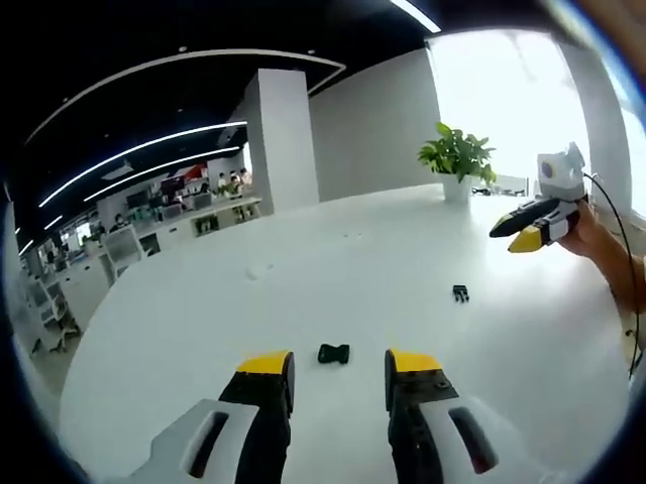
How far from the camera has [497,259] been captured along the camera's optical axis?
1.021 ft

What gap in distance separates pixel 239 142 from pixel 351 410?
5946 millimetres

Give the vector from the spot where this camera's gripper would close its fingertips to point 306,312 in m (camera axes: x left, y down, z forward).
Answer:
(0.031, 0.023, 0.137)

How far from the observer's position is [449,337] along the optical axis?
185mm

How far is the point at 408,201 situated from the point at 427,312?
0.769 metres

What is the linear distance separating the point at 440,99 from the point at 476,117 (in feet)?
1.486

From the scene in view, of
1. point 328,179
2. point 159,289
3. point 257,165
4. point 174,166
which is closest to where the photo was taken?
point 159,289

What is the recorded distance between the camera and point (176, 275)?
421 millimetres

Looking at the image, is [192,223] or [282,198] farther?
[282,198]

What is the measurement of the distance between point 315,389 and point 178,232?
214.6 centimetres

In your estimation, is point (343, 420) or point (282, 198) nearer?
point (343, 420)

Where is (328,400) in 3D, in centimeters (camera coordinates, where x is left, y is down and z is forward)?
(0.3, 11.8, 14.3)

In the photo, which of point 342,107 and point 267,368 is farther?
point 342,107

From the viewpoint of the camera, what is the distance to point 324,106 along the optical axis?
9.187ft

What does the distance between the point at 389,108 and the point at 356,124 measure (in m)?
0.564

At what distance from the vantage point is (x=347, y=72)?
2178 millimetres

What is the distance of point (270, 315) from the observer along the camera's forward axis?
0.263m

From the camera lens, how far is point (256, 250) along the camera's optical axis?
1.657ft

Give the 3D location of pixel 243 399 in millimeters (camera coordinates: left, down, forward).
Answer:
(33, 53, 60)

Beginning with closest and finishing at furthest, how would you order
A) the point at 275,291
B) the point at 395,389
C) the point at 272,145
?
the point at 395,389 < the point at 275,291 < the point at 272,145

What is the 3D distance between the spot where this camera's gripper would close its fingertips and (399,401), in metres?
0.069

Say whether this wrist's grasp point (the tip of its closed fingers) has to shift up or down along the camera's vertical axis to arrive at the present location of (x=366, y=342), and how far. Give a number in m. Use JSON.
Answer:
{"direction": "down", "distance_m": 0.039}

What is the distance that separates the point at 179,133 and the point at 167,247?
3.101 meters

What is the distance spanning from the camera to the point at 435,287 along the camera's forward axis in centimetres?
27.1

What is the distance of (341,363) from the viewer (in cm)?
18.0

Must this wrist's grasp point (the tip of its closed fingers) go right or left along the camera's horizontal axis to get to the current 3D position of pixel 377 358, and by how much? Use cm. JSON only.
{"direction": "right", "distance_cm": 4.4}

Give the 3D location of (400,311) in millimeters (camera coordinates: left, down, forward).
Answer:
(-80, 68, 239)
